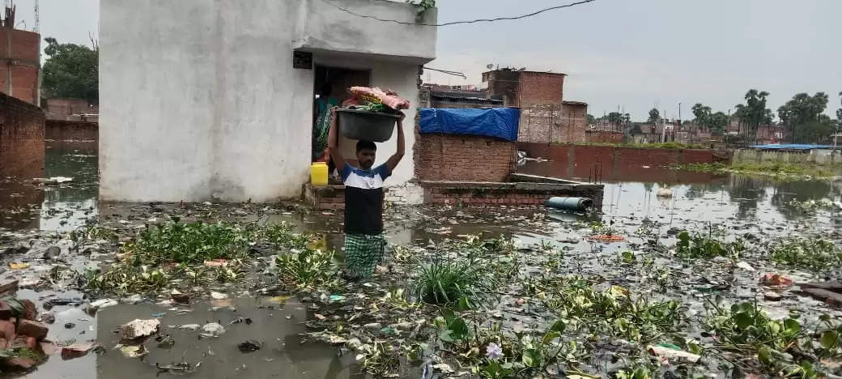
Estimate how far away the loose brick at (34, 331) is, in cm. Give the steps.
Opposite edges: (18, 325), (47, 333)
Real size: about 18.1 cm
Size in pixels = sqrt((47 - 18)^2 + (333 - 325)^2) = 30 px
Focal length: about 580 px
Depth = focal length * real size / size in pixels = 580 * 18.1 / 30 = 349.9 cm
